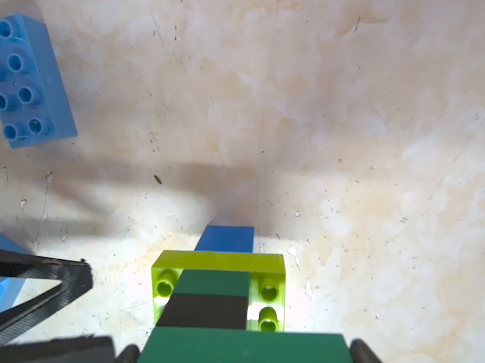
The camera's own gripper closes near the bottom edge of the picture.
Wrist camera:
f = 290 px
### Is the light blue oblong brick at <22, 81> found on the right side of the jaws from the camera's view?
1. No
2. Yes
1. No

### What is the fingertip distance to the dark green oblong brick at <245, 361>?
1.2 cm.

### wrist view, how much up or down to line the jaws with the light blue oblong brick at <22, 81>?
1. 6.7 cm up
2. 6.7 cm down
1. 6.7 cm up

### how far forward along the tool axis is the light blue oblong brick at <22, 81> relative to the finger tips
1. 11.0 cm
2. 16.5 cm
1. 11.0 cm

